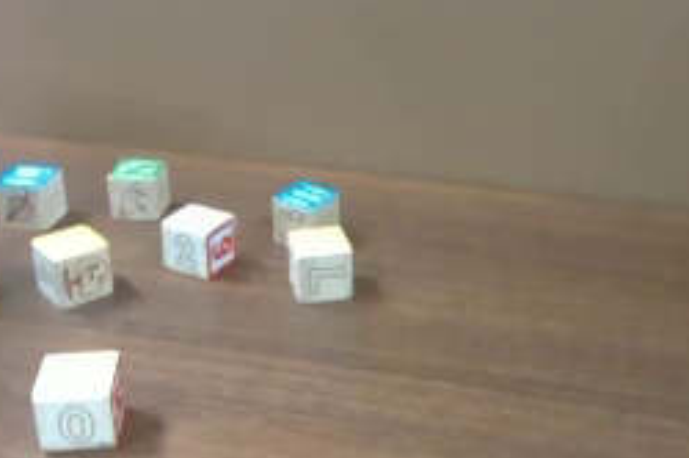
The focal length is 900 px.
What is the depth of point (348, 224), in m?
0.572
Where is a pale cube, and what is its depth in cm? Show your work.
Position in the image: (75, 393)
Edges: (74, 355), (81, 449)
Size in the image = sqrt((81 - 74)^2 + (449 - 355)^2) = 94 px
Physical size: about 3.8 cm
Distance = focal length * physical size / size in the image = 900 * 3.8 / 94 = 36.4 cm
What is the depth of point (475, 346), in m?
0.456
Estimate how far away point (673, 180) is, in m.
0.625
